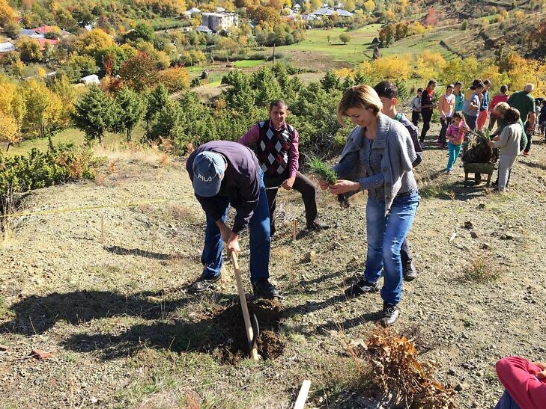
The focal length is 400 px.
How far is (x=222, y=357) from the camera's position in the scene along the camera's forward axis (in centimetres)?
357

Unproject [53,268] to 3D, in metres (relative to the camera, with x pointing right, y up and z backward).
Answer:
(-2.53, -0.74, -4.72)

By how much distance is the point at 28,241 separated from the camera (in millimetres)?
5268

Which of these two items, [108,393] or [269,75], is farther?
[269,75]

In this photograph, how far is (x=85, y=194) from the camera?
24.9ft

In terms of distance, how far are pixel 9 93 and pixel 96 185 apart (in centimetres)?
3924

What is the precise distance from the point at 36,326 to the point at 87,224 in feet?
8.23

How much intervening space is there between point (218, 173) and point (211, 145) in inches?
19.8

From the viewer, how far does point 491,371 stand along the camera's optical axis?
3221 millimetres

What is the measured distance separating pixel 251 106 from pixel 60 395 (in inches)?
972

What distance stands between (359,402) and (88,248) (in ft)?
13.2

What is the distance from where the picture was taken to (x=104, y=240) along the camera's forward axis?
5787mm

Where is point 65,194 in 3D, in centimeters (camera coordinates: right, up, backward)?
(-384, 20, -757)

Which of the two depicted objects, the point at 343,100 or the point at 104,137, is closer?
the point at 343,100

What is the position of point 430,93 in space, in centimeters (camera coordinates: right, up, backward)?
(406, 286, -1034)

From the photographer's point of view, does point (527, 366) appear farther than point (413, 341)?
No

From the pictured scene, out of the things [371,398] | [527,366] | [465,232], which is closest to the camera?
[527,366]

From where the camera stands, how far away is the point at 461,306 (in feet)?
13.4

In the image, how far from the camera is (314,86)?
55.3 feet

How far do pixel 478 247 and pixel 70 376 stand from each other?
4.92 meters

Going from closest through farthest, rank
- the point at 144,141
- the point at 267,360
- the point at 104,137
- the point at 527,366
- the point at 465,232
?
1. the point at 527,366
2. the point at 267,360
3. the point at 465,232
4. the point at 144,141
5. the point at 104,137

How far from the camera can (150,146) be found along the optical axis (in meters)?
15.7

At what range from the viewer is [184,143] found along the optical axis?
18.3 metres
